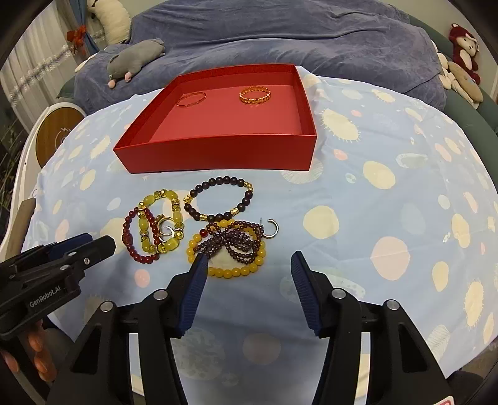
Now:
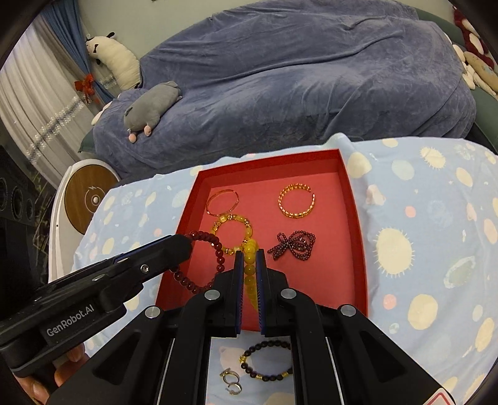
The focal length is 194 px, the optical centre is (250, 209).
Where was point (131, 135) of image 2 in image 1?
[111, 82]
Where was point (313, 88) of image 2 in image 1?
[287, 54]
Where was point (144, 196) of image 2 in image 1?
[120, 109]
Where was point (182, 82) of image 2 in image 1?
[168, 41]
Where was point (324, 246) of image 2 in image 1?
[276, 117]
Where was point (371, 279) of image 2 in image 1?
[319, 135]
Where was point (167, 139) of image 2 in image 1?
[145, 85]
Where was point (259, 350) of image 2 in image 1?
[206, 188]
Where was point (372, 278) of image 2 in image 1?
[319, 135]
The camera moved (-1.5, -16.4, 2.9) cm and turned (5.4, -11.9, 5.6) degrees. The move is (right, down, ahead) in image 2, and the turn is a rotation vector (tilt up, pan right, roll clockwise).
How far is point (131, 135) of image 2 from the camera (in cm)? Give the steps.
Same point in image 1: (111, 82)
Lens distortion: too large to triangulate
Estimated depth: about 90.5 cm
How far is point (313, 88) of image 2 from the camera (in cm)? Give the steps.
Same point in image 1: (287, 54)
Lens distortion: too large to triangulate
Estimated depth: about 61.6 cm
